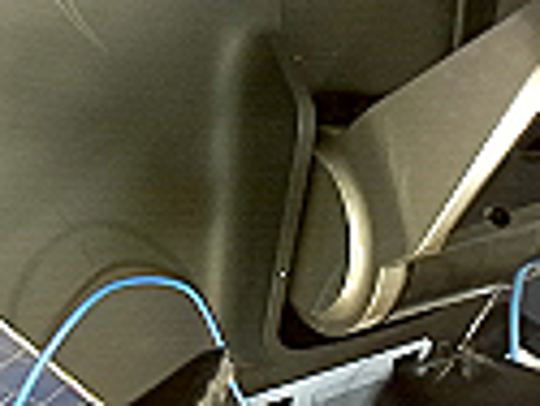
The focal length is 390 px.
The range from the camera to the spot at <451, 269> is 0.222 m.
Measured point to point, the spot at <451, 269> and the spot at <136, 295> are 0.190 m apart.
The vector from the spot at <352, 71> to the spot at <244, 360> has a length of 0.233 m.
The segment joining the spot at <209, 149> and the spot at <261, 360> has a length of 0.155 m.
Ranking the spot at <244, 360> and the spot at <455, 231> by depth, the farther comes out as the spot at <244, 360>.
From the viewpoint of this photo, the spot at <209, 149> is 0.237 m away.
For the spot at <261, 360> versus the spot at <136, 295>, the deeper object is the spot at <261, 360>.
The distance from the camera to the spot at <352, 71> comes out to 0.298 m.
